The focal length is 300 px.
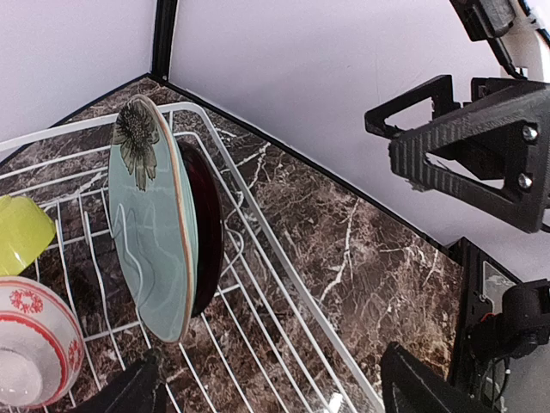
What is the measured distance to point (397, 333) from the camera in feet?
1.100

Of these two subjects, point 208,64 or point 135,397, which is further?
point 208,64

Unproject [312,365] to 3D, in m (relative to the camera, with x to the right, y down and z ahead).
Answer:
(0.049, 0.171, 0.288)

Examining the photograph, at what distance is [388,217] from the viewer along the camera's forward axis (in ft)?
1.507

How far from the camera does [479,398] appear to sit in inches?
11.27

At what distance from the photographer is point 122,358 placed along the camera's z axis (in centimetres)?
24.1

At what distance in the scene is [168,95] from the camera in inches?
19.65

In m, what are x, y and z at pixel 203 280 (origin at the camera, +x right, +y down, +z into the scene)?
(-0.049, 0.055, 0.215)

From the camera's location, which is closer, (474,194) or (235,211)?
(474,194)

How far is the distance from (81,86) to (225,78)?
27.8 centimetres

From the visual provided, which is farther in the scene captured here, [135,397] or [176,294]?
[176,294]

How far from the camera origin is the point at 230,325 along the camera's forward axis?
294mm

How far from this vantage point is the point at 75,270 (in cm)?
27.6

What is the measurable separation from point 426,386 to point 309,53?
0.476m

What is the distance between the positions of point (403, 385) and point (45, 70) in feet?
1.771

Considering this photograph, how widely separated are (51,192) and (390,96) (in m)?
0.512

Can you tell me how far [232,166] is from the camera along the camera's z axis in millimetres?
276

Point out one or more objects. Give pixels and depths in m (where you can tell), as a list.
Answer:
- black plate (206, 232): 0.213 m
- pale-green flowered plate (150, 232)
